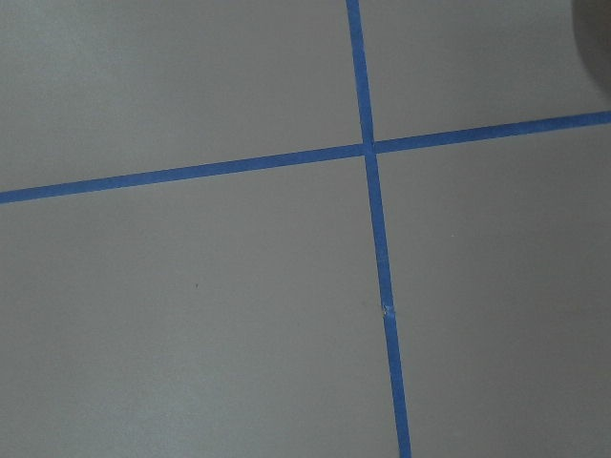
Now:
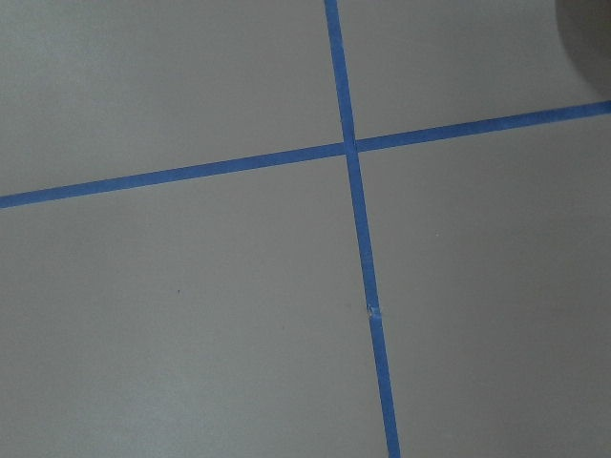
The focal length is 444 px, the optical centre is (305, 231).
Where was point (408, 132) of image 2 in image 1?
[425, 135]
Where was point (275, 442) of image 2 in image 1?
[287, 436]
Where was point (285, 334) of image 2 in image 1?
[301, 330]
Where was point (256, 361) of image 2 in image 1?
[271, 356]
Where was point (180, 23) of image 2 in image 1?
[206, 24]
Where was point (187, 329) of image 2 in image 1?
[204, 323]
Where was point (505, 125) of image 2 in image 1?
[521, 130]
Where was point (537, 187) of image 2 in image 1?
[551, 191]
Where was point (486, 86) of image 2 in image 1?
[503, 92]
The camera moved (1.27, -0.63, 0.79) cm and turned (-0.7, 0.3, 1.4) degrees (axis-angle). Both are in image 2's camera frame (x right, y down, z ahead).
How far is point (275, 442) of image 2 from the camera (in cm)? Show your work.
In image 1: (287, 436)
Lens distortion: small
Corrected for the turn = (287, 436) rotated by (0.7, -0.3, -1.4) degrees = (290, 430)
Shift in x = 290 − 275 = 15 px
Pixels from centre = 290 − 305 = -15 px
Depth = (focal length × move right − pixels from centre × move ahead) / shift = (444 × 1.27 − (-15) × 0.79) / 15 = (563.88 − (-11.85)) / 15 = 575.73 / 15 = 38.4 cm
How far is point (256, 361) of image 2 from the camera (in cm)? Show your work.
In image 1: (271, 356)
Lens distortion: small
Corrected for the turn = (271, 356) rotated by (0.7, -0.3, -1.4) degrees = (272, 351)
Shift in x = 272 − 256 = 16 px
Pixels from centre = 272 − 305 = -33 px
Depth = (focal length × move right − pixels from centre × move ahead) / shift = (444 × 1.27 − (-33) × 0.79) / 16 = (563.88 − (-26.07)) / 16 = 589.95 / 16 = 36.9 cm
